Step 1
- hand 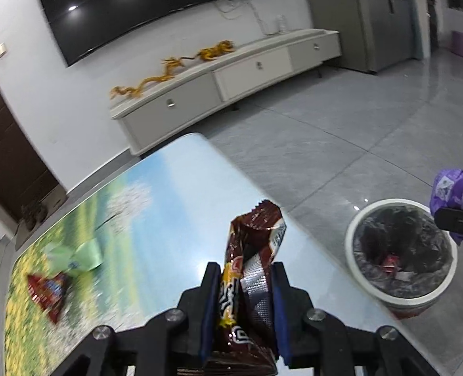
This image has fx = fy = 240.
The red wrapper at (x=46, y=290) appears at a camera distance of 0.9ft.
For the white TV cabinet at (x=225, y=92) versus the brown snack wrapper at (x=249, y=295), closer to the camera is the brown snack wrapper.
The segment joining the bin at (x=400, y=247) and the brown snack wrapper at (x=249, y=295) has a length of 1.7ft.
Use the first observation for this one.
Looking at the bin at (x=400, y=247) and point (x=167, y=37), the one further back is point (x=167, y=37).
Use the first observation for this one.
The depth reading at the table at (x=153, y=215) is 1.1ft.
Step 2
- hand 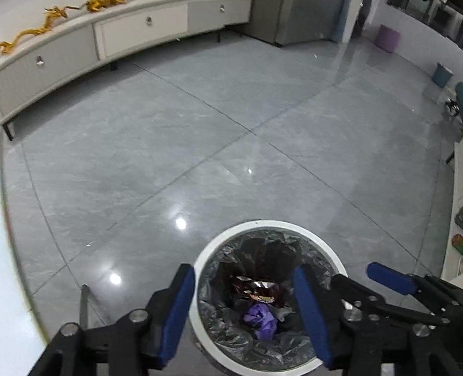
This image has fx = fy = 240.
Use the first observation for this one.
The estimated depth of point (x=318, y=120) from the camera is 4.2ft.
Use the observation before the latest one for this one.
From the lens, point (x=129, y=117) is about 4.0ft away.
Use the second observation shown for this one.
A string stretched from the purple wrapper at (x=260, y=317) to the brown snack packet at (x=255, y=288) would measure 0.2ft.
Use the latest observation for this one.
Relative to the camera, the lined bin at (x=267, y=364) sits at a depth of 0.8ft.
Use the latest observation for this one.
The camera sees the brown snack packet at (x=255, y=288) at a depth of 1.3ft.
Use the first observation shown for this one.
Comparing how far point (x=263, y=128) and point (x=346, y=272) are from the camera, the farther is point (x=263, y=128).
